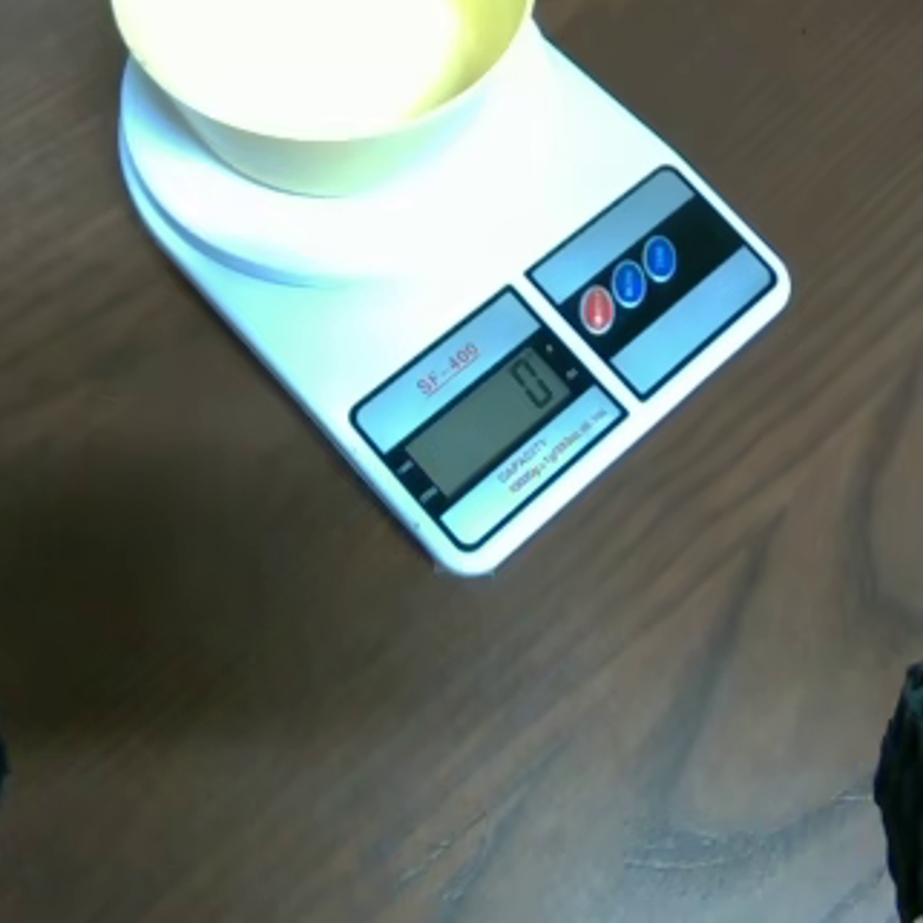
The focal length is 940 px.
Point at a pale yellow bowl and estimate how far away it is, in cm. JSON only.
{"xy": [320, 4], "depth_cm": 29.9}
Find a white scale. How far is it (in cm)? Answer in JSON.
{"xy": [487, 309], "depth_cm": 29.1}
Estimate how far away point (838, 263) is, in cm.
32.8
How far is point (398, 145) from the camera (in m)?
0.252
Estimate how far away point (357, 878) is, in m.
0.248
